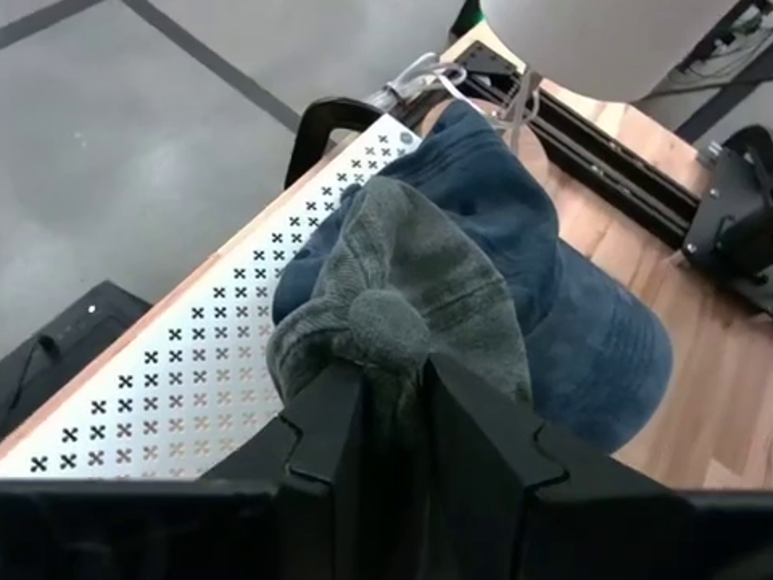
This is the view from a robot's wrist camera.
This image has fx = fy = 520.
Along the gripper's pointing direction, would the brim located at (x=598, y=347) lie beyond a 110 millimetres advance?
Yes
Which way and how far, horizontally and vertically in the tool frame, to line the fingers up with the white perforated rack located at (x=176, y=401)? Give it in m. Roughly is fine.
Left by 0.09 metres; down by 0.07 metres
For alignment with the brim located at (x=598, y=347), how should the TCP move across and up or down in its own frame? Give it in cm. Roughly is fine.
Right by 12 centimetres; down by 6 centimetres
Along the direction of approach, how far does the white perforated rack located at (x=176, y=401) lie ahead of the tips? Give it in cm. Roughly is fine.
11 centimetres
